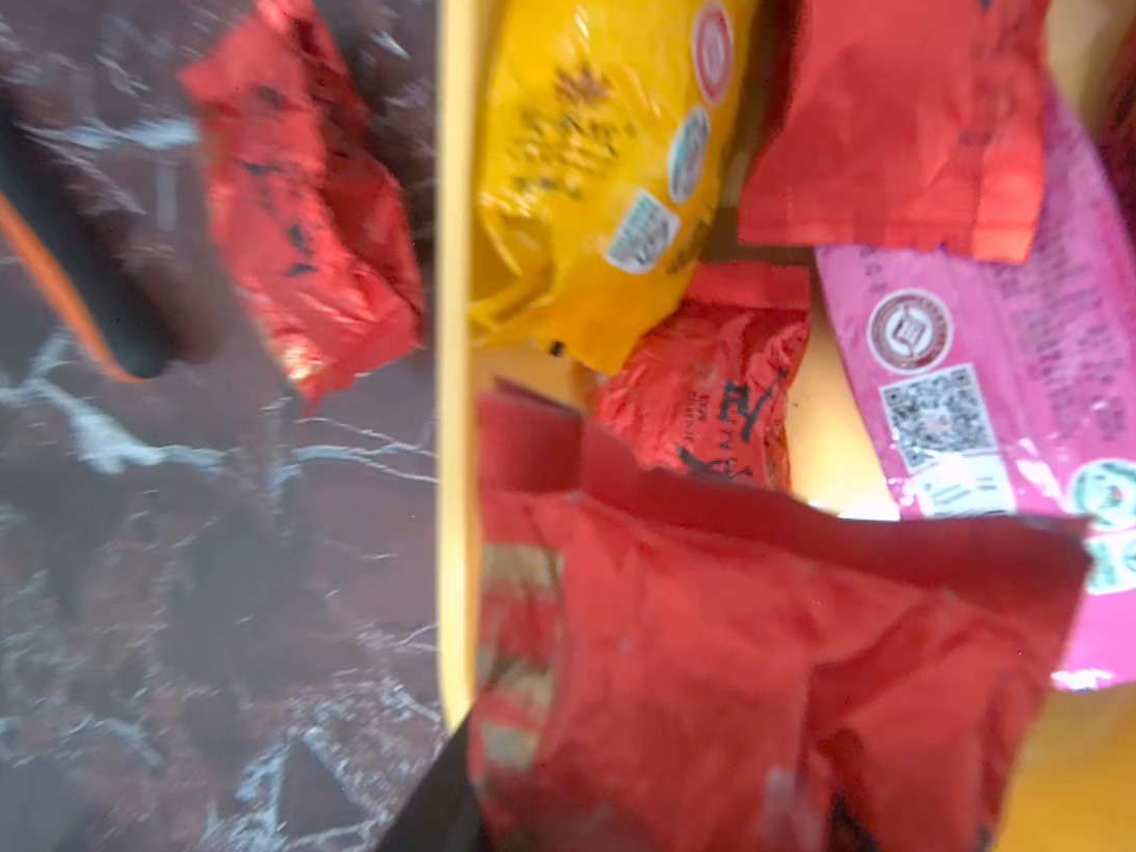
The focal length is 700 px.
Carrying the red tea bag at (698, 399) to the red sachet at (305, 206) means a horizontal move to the left in the frame.
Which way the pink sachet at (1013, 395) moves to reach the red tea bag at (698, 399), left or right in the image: left.
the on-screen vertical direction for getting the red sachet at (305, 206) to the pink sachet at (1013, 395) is down
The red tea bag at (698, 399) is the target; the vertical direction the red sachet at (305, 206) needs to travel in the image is down.
